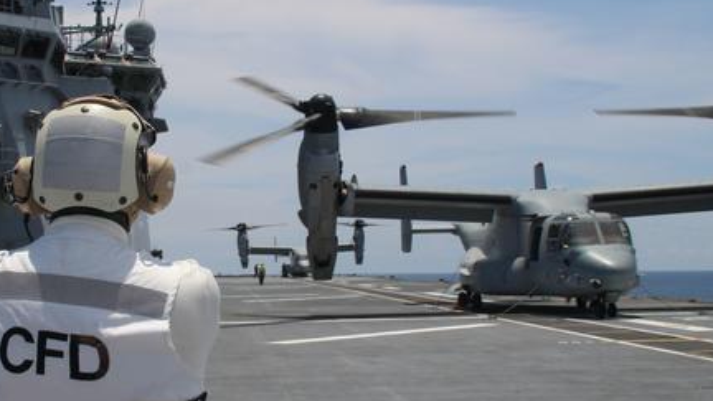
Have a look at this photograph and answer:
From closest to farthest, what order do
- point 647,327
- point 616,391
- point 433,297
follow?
1. point 616,391
2. point 647,327
3. point 433,297

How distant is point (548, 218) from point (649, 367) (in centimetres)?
1413

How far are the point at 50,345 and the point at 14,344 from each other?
0.35 feet

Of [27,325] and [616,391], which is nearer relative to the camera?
[27,325]

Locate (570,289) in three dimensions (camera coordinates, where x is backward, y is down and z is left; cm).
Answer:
(-2683, 229, -549)

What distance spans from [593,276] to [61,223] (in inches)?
942

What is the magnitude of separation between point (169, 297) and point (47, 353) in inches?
13.4

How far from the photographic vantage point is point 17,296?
2654 mm

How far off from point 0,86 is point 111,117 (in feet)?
92.5

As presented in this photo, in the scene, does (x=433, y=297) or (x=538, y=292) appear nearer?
(x=538, y=292)

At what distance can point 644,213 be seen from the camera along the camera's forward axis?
3442cm

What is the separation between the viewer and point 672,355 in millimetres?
16140

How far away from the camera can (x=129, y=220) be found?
3021mm

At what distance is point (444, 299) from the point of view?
39.8m

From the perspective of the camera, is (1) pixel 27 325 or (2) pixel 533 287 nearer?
(1) pixel 27 325

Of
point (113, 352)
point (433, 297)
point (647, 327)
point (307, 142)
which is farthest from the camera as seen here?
point (433, 297)

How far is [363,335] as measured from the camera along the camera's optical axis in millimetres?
21051

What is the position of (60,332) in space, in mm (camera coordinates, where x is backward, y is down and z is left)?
(-2584, 339, 760)

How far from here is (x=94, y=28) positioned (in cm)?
4195

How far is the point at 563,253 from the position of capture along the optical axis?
26.9 m

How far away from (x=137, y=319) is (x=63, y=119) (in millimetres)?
661

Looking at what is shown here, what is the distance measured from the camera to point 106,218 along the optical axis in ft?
9.45

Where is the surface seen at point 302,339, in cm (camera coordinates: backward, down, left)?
(-2047, 277, 108)
